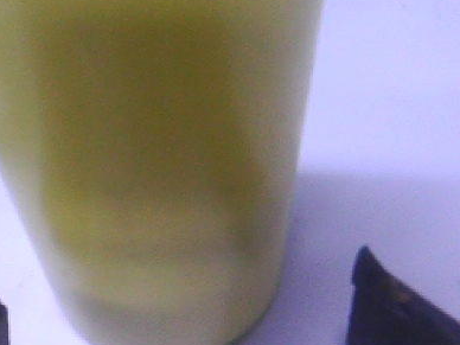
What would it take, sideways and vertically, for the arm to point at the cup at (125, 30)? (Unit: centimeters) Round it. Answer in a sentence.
The planar move that aligns the end effector with the cup at (125, 30) is 1 cm left and 6 cm up.

